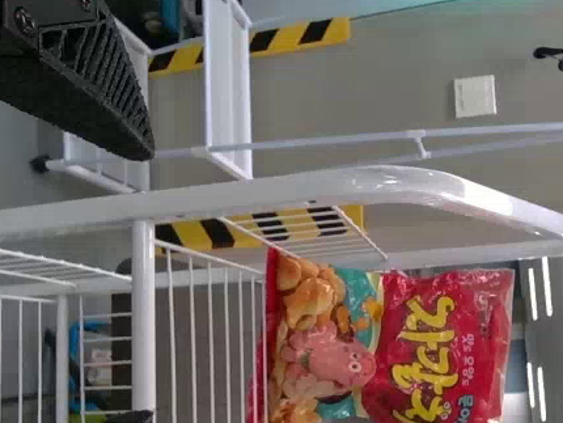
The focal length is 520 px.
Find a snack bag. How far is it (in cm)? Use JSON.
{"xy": [393, 349], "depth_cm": 42.2}
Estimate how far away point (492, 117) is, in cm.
151.9
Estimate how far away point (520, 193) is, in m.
1.480
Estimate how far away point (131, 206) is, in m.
0.273
